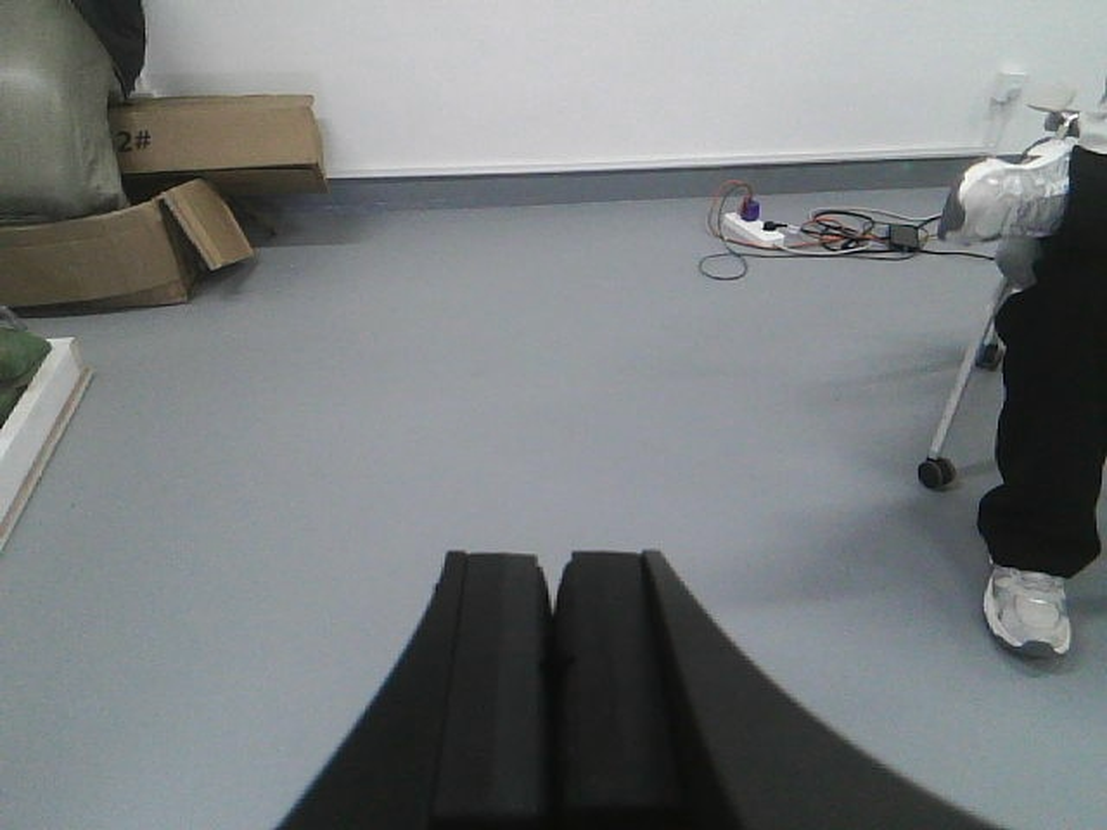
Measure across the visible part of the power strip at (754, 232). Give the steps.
Physical span ~ 18.9 cm
Edges: (722, 223), (782, 240)
Span in the image = sqrt((782 - 722)**2 + (240 - 223)**2) = 62 px
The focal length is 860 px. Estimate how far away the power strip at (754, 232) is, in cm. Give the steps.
Depth = focal length * physical span / span in the image = 860 * 18.9 / 62 = 262.2 cm
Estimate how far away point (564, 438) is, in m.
1.70
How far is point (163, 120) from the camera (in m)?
2.20
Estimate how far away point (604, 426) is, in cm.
173.6
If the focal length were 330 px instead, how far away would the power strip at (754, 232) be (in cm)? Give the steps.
Depth = focal length * physical span / span in the image = 330 * 18.9 / 62 = 100.6 cm
